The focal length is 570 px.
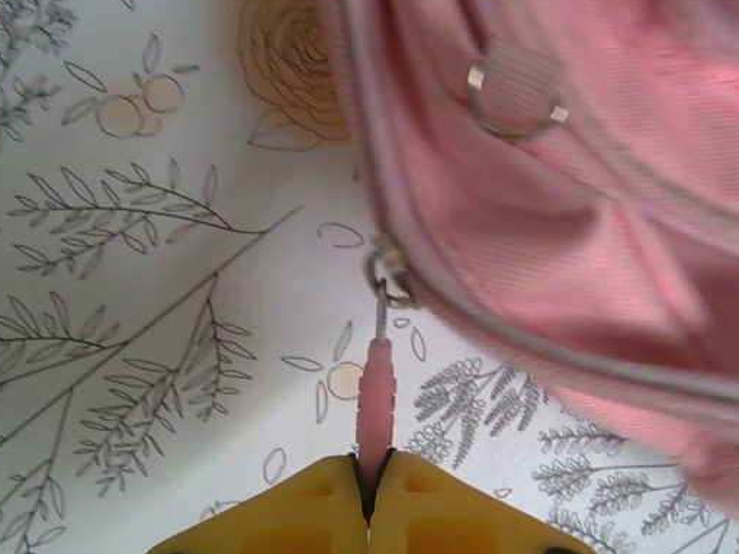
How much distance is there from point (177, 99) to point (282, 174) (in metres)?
0.03

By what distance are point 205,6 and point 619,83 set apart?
8.8 centimetres

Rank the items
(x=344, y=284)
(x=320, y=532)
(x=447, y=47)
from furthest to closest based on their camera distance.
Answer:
(x=344, y=284) → (x=447, y=47) → (x=320, y=532)

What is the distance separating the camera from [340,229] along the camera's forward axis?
0.13 meters

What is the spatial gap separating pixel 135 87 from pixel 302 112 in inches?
1.43

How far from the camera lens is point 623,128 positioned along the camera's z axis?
109mm

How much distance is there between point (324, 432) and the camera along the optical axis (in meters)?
0.13

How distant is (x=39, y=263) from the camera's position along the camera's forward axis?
0.12 meters

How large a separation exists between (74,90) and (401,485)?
104 mm

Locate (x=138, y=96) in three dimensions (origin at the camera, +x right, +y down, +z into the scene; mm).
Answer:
(-50, -39, 121)

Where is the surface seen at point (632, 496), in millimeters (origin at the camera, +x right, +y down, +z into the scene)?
(68, 57, 147)

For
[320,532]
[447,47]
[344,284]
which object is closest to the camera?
[320,532]

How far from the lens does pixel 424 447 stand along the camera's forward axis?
13.6cm

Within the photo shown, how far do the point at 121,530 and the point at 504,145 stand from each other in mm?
117

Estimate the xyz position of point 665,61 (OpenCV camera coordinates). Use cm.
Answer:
(5.7, -4.2, 11.0)

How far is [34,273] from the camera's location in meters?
0.12

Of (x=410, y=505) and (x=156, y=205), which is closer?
(x=410, y=505)

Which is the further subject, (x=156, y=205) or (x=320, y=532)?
(x=156, y=205)

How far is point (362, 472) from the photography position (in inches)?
3.31

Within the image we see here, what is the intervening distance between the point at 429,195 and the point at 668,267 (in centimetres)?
4.9

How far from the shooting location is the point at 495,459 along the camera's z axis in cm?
14.0

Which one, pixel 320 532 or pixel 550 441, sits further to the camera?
pixel 550 441

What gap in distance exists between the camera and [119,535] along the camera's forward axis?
124 mm
